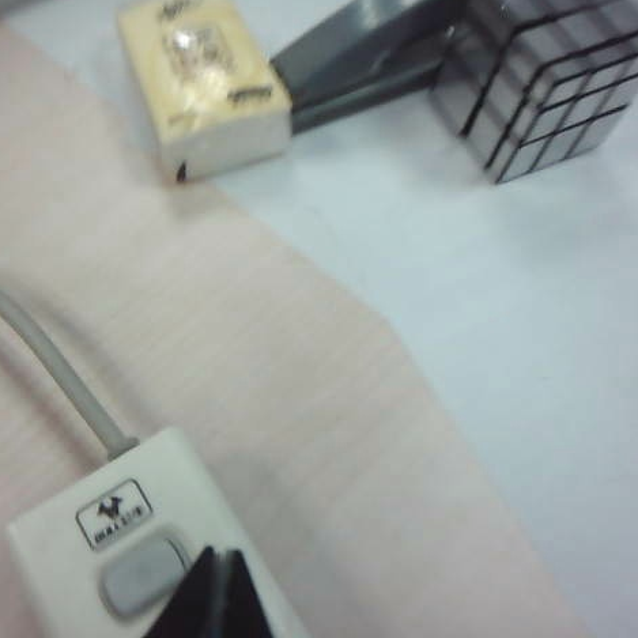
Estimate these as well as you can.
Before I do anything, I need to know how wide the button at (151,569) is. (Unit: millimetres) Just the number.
14
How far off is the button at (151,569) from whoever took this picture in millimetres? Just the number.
158
